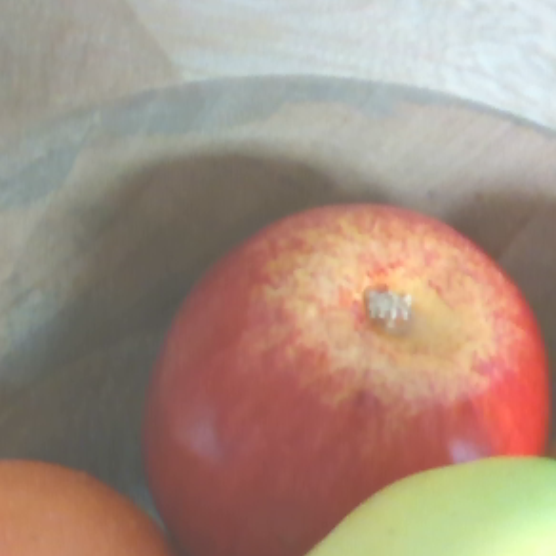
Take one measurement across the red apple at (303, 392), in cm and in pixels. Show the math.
True span ≈ 7.6 cm
Endpoints: (149, 476), (511, 281)
Apparent span = √((511 − 149)² + (476 − 281)²) = 411 px
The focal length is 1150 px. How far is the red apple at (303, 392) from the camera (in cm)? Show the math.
Distance = focal length × true span / apparent span = 1150 × 7.6 / 411 = 21.3 cm
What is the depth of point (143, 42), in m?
0.218
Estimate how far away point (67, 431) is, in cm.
26.0
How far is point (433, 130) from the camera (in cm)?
23.4
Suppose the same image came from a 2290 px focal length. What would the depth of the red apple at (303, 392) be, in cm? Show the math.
Distance = focal length × true span / apparent span = 2290 × 7.6 / 411 = 42.3 cm
